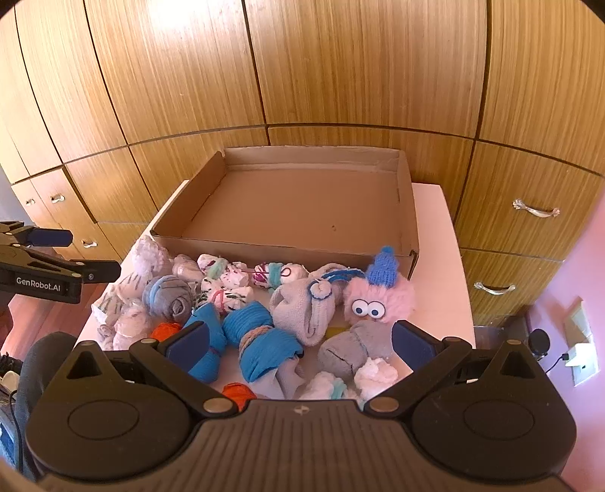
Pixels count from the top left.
1. Between the blue roll at <261, 341> and the cardboard box at <287, 250>, which is nearer the lens?
(A) the blue roll
(B) the cardboard box
A
2. I need the actual distance from the grey sock at <348, 348> to the blue roll at <261, 341>, not the on-screen one.
(A) 59 millimeters
(B) 125 millimeters
A
3. Depth of the point at <302, 260> from the viewer?
(A) 114 millimeters
(B) 53 millimeters
(C) 244 millimeters
C
4. I need to know: is the grey sock at <348, 348> over 300 millimeters from the camera?
(A) No
(B) Yes
A
5. Could you estimate how far the blue knit hat at <382, 271> is from the camera?
(A) 72 millimeters
(B) 199 millimeters
(C) 43 millimeters
(D) 120 millimeters
B
6. Next: the point at <387, 250> or the point at <479, 113>, which is closer to the camera?
(A) the point at <387, 250>
(B) the point at <479, 113>
A
